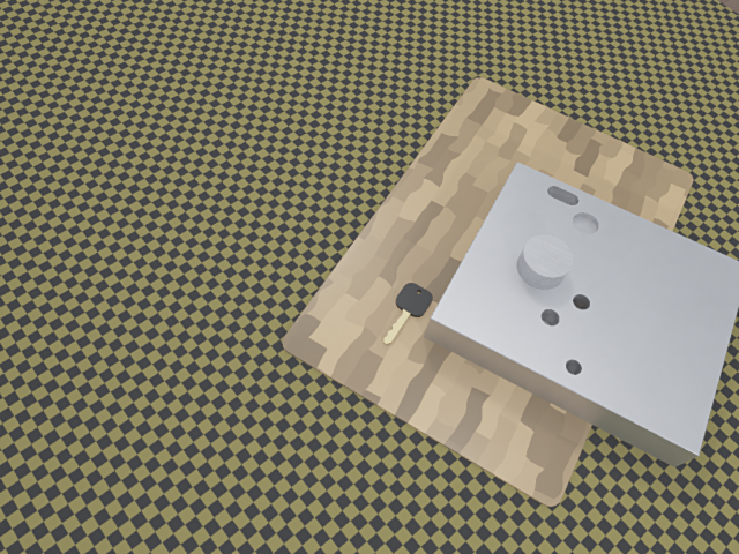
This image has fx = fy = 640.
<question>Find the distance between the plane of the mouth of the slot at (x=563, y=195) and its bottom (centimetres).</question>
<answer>1.4 cm</answer>
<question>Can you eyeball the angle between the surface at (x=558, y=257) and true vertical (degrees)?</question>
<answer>90°</answer>
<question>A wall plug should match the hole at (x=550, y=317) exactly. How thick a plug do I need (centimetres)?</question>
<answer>1.4 cm</answer>
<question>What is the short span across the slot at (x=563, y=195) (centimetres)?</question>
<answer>1.3 cm</answer>
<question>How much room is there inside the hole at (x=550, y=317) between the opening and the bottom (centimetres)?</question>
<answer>1.9 cm</answer>
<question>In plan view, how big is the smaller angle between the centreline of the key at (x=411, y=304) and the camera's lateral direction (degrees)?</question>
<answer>58°</answer>
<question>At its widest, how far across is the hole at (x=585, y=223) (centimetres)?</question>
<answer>2.2 cm</answer>
